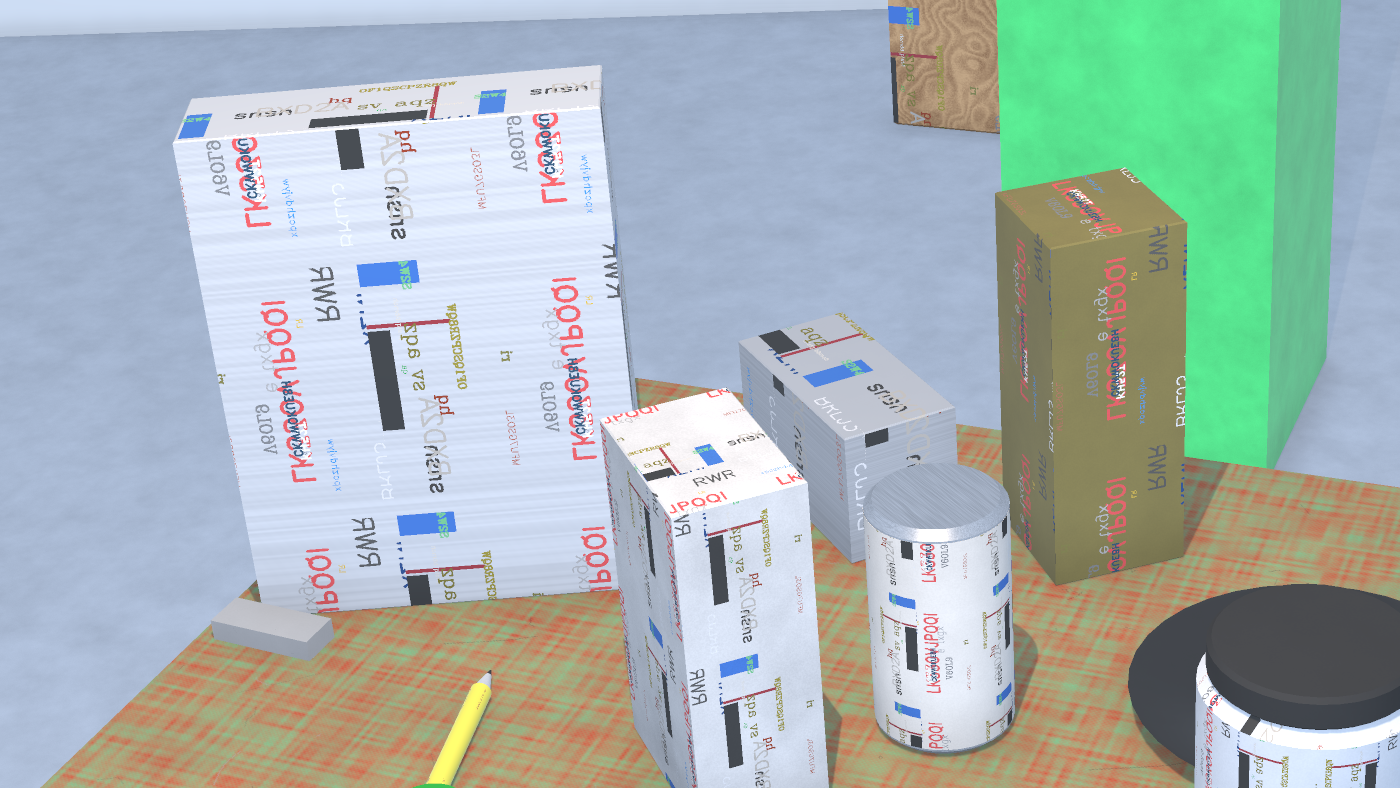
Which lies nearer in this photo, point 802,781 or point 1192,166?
point 802,781

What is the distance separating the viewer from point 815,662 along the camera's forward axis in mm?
1120

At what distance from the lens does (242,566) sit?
8.802 feet

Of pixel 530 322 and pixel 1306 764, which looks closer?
pixel 1306 764

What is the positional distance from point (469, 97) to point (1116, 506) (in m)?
0.381

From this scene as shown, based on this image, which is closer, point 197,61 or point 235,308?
point 235,308

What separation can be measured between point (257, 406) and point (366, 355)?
63 millimetres

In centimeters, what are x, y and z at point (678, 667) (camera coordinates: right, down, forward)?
(-0.9, 11.9, 110.9)

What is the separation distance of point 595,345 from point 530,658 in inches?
6.34

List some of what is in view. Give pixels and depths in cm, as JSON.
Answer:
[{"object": "block", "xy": [272, 629], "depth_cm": 130.0}]

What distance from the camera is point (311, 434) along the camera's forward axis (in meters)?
1.280

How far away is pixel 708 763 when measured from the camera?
3.684ft

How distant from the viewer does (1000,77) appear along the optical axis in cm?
255.7

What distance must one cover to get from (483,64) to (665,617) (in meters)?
2.887

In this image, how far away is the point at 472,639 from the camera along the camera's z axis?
1.298 metres

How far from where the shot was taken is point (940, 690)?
1.161m

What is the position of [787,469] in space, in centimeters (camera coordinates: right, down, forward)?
(3.7, 3.2, 108.6)

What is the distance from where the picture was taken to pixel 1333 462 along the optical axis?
2.690 meters
